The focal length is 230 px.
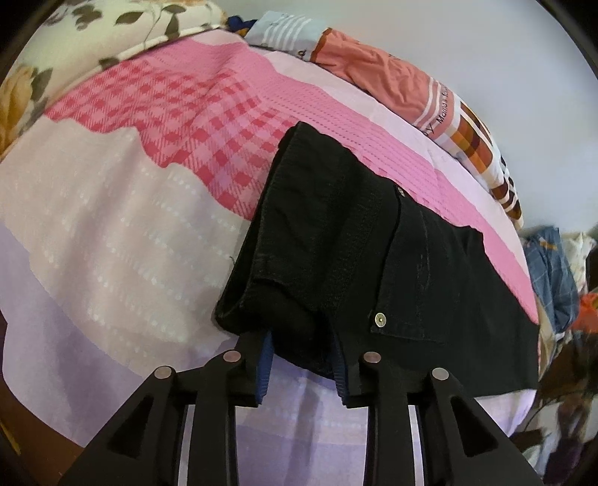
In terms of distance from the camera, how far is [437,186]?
12.92 inches

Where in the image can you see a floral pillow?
(112,22)

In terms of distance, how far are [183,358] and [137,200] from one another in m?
0.11

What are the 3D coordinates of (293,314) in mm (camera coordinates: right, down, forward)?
(-3, 31, 113)

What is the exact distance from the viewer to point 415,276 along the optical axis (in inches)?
6.80

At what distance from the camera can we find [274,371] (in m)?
0.12

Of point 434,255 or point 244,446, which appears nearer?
point 244,446

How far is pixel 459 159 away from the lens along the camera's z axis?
47.2cm

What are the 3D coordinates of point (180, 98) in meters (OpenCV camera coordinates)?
(-0.133, -0.173, 0.191)

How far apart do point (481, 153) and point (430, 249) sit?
512mm

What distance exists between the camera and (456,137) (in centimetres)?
41.7

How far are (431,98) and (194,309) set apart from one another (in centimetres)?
59.7

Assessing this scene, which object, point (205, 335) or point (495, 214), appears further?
point (495, 214)

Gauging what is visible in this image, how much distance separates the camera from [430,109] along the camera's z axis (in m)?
0.39

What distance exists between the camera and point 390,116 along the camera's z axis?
0.39 metres

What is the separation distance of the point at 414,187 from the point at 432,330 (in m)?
0.20

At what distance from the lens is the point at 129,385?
0.279 ft

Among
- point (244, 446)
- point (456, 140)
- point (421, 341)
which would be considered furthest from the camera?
point (456, 140)
